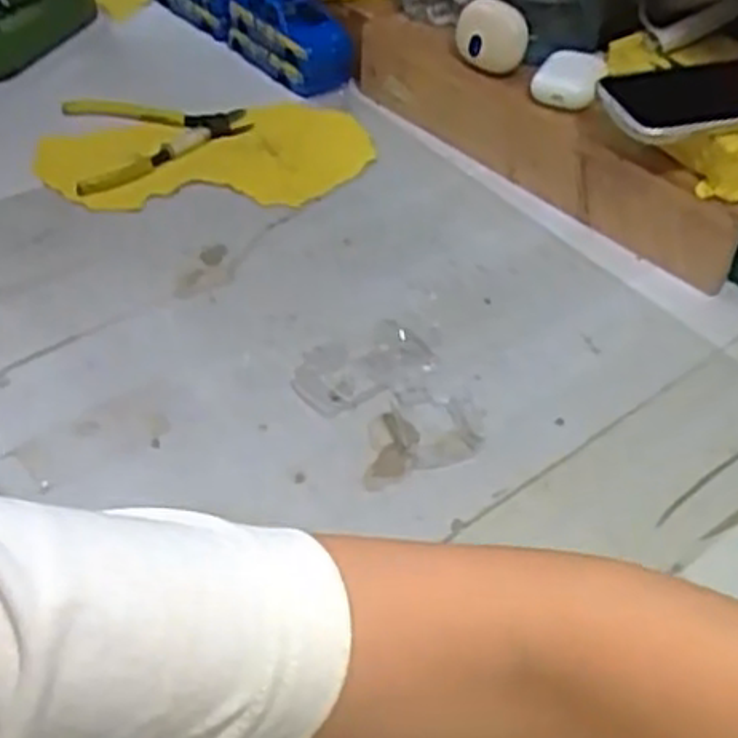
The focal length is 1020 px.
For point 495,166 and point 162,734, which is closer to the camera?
point 162,734

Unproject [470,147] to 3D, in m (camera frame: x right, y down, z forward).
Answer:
(0.078, -0.171, 0.786)

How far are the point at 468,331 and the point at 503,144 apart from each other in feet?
0.690

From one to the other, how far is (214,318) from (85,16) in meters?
0.433

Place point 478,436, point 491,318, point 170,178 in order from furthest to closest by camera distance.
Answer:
point 170,178
point 491,318
point 478,436

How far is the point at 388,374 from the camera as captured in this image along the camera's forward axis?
1.895ft

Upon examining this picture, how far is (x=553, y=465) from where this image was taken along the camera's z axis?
53.7cm

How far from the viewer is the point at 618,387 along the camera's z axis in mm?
581

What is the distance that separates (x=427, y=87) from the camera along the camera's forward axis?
0.775m

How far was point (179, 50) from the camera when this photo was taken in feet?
2.909

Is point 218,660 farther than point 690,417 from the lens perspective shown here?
No

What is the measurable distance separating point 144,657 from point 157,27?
80.1 cm

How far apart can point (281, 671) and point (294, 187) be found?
0.541 meters

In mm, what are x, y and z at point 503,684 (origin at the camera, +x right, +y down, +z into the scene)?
(34, 79, 256)

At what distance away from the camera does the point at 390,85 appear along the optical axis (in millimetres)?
799

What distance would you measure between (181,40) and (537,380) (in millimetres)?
512

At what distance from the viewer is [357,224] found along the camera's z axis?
685 mm

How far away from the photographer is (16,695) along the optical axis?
20.3cm

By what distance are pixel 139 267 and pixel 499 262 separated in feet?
0.767

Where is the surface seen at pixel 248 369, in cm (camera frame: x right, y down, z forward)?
(-6.9, 0.0, 57.7)

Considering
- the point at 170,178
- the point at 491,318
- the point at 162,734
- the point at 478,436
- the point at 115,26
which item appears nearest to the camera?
the point at 162,734

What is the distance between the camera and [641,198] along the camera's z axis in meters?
0.651

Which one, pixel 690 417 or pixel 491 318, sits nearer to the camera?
pixel 690 417
